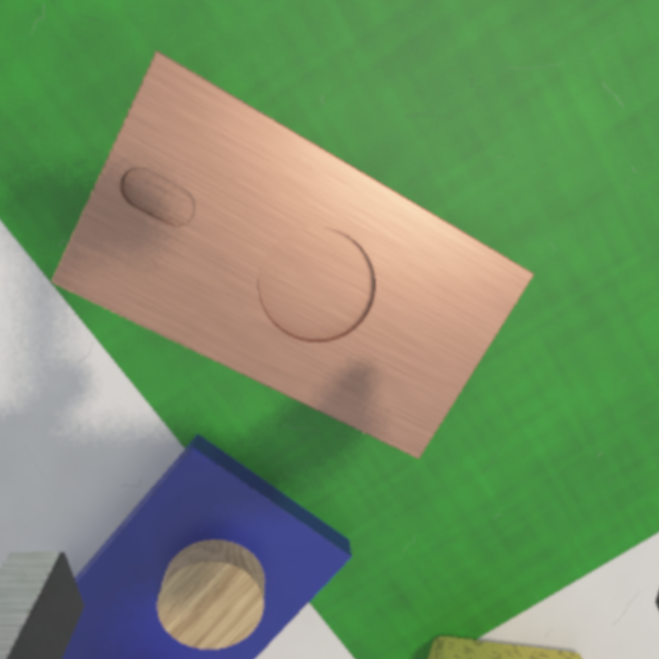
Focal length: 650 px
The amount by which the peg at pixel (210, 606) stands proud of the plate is 14 millimetres.
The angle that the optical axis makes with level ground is 75°.
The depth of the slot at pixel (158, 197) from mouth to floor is 5 millimetres.
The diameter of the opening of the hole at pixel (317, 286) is 40 millimetres.
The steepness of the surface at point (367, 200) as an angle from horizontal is 0°.
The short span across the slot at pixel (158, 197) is 13 millimetres.
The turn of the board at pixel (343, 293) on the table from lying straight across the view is 29°.
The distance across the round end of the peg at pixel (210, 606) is 39 millimetres.
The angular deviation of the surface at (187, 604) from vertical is 90°.
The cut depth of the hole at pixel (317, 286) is 5 millimetres.
